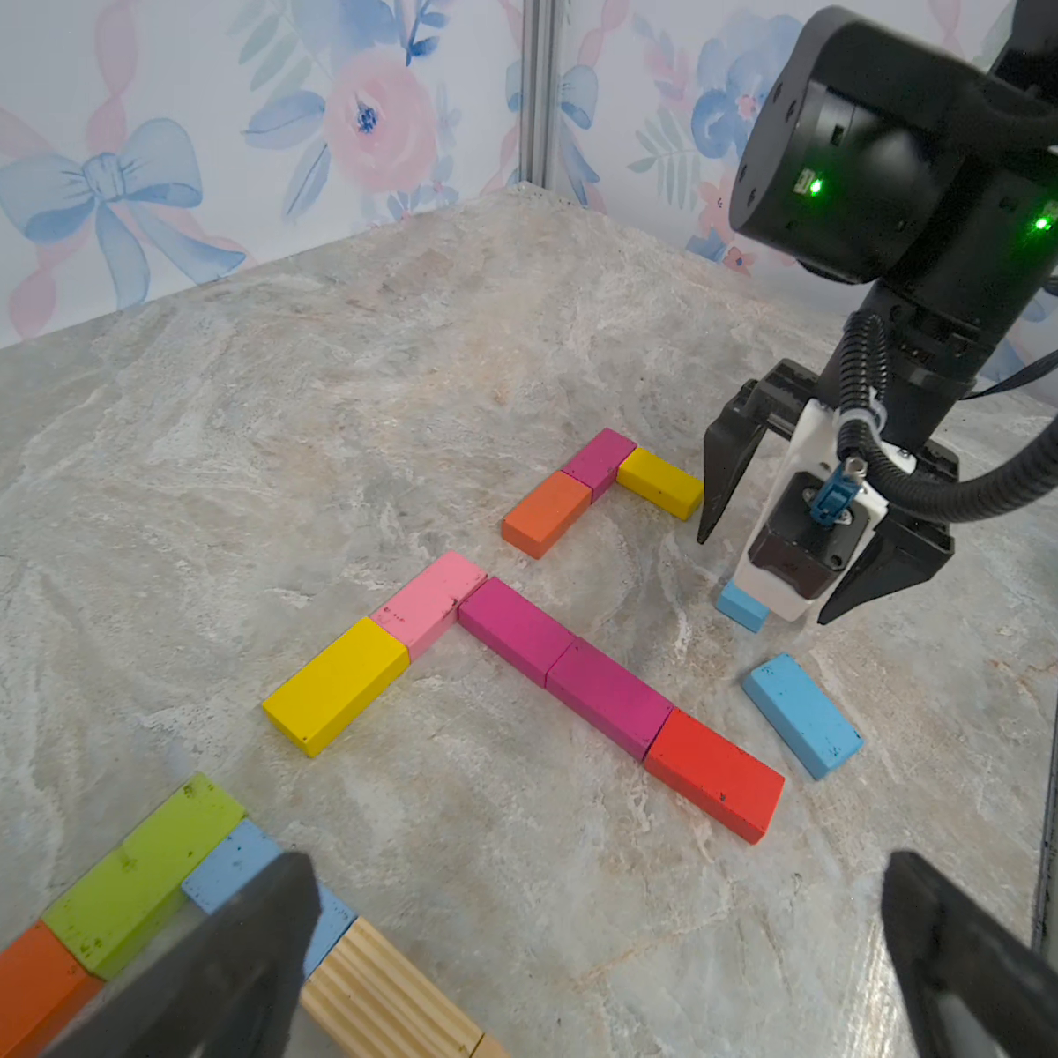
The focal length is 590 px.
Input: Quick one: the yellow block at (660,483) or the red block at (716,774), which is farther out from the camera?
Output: The yellow block.
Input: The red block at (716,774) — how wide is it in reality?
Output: Approx. 32 millimetres.
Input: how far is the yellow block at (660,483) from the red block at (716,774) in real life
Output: Approx. 191 millimetres.
